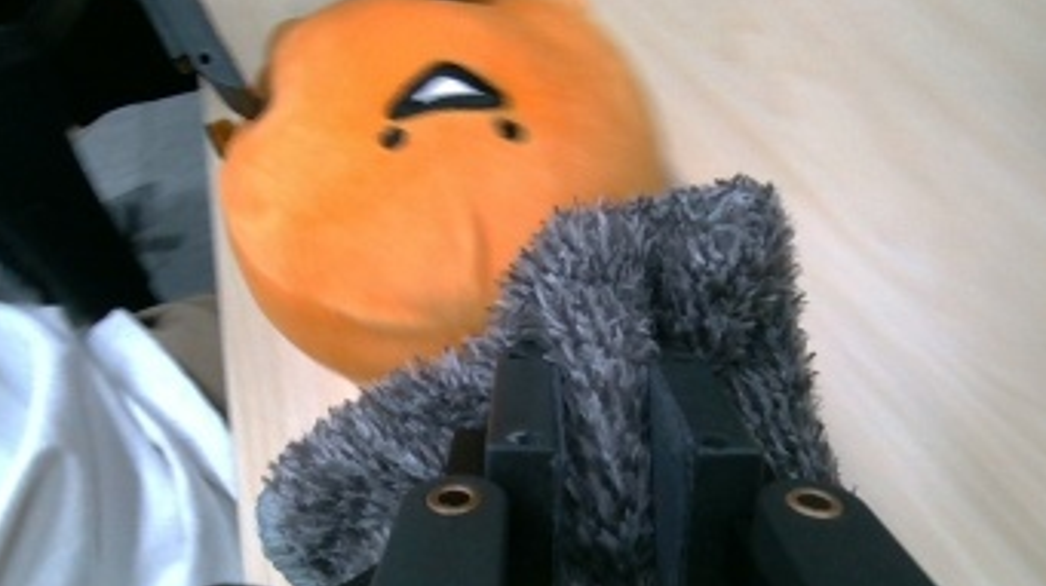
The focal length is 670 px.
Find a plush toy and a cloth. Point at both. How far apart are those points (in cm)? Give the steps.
Plush toy: pixel (452, 121), depth ~ 15.2 cm
Cloth: pixel (56, 474), depth ~ 27.5 cm
Offset in the image plane ~ 20.7 cm
Depth offset = 27.5 - 15.2 = 12.3 cm
Distance = sqrt(offset in the image plane**2 + depth offset**2) = sqrt(20.7**2 + 12.3**2) = 24.1 cm
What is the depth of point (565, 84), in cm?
16.5
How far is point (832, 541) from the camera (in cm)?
6.4
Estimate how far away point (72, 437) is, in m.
0.29
